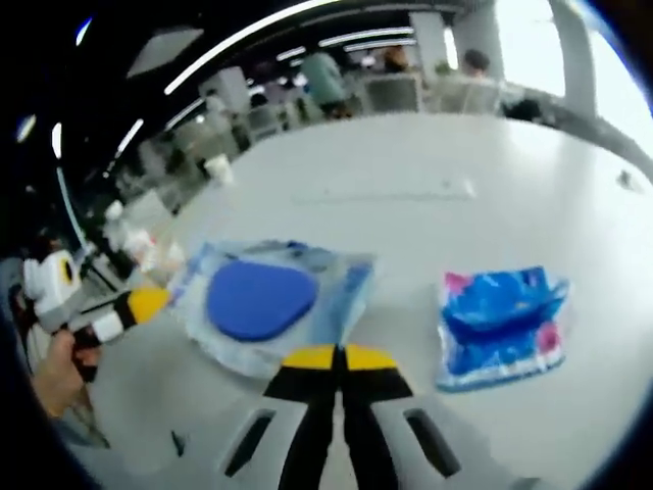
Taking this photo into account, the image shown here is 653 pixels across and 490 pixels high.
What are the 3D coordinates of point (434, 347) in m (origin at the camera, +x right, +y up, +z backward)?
(0.081, -0.080, -0.150)

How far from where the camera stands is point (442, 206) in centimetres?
26.6

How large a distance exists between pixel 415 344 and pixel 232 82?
16.449 ft

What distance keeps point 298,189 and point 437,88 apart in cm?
150.0

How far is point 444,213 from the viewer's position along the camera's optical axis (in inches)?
10.04

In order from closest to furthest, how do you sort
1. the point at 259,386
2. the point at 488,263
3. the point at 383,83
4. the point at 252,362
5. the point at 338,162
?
the point at 252,362, the point at 259,386, the point at 488,263, the point at 338,162, the point at 383,83

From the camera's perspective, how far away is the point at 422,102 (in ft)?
3.90

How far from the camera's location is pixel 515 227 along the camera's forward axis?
206mm

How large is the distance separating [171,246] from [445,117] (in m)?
0.82

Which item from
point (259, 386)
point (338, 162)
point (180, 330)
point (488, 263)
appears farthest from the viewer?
point (338, 162)

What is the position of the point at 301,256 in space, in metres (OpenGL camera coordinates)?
(-0.030, -0.007, -0.191)

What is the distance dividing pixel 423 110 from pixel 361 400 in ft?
5.48

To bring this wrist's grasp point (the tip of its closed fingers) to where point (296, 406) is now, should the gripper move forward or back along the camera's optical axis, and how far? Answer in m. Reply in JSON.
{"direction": "back", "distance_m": 0.069}

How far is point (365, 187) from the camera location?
1.123 feet

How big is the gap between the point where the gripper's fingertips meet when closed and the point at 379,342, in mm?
53

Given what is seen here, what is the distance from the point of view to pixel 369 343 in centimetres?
16.9

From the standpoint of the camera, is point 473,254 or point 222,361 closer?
point 222,361

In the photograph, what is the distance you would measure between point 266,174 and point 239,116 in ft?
9.43

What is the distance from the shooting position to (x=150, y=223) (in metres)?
1.26

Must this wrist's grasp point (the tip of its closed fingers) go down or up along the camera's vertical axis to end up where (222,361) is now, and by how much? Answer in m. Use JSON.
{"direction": "down", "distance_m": 0.035}

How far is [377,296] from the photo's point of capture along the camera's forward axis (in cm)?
20.0

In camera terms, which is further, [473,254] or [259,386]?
[473,254]

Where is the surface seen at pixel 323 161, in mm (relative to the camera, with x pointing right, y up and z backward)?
(-25, 200, -467)

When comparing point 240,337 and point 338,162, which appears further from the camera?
point 338,162

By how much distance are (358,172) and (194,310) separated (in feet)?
1.14

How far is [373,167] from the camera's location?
387mm

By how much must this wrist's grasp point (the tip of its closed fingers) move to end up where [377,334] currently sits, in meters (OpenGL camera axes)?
(0.025, -0.018, -0.046)
